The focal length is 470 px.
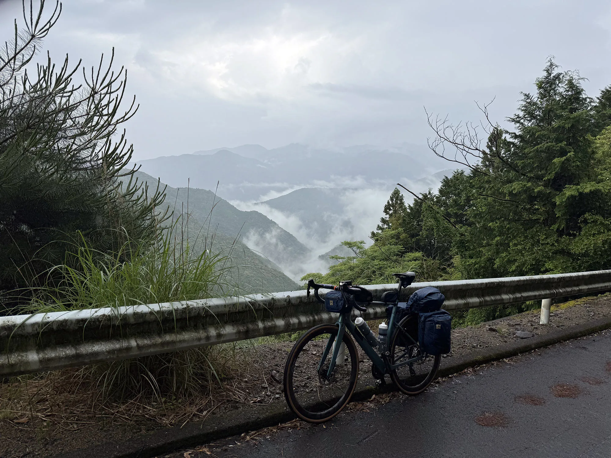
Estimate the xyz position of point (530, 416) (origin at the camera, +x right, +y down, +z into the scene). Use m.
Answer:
(1.72, 1.43, 3.57)

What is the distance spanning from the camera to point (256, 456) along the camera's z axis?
2871 millimetres

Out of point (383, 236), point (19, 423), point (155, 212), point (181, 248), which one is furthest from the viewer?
point (383, 236)

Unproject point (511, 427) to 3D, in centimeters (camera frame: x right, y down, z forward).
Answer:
(149, 143, 337)

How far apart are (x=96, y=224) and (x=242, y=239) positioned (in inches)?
159

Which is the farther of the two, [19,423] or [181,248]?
[181,248]

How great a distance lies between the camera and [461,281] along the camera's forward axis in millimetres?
5266

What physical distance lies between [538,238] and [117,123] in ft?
53.7

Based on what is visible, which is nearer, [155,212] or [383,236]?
[155,212]

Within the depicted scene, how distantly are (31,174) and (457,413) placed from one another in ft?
21.3

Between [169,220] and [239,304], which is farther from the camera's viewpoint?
[169,220]

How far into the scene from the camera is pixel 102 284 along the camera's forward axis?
3102mm

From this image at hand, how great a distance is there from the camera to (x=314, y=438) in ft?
10.3

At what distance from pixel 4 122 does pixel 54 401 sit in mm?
5564

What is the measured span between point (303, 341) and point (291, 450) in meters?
0.69

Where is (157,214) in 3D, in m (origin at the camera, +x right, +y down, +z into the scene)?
(-1.69, -0.17, 5.33)

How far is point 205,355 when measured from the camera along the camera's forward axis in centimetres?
351

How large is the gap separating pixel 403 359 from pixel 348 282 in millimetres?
963

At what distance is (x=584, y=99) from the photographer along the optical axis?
65.6 ft

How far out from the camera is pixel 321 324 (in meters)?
3.88

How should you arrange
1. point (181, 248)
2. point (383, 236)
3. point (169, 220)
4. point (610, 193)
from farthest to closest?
point (383, 236), point (610, 193), point (169, 220), point (181, 248)

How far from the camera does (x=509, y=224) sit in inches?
787

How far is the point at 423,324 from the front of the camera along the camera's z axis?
384 cm
